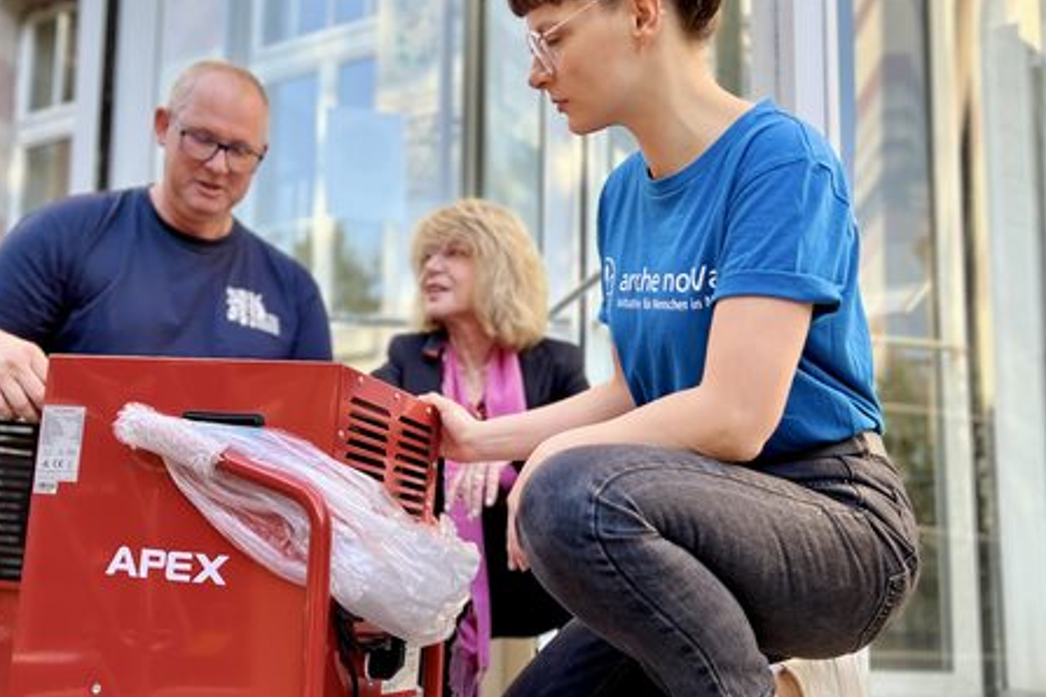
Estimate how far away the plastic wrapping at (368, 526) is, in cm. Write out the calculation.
Edge pixels: (118, 411), (465, 606)
Actual size ≈ 40.7 cm
Size in the image = √((465 - 118)² + (606 - 411)²) = 398 px
Focal length ≈ 1260 px
Depth = focal length · actual size / size in the image = 1260 · 40.7 / 398 = 128.8 cm
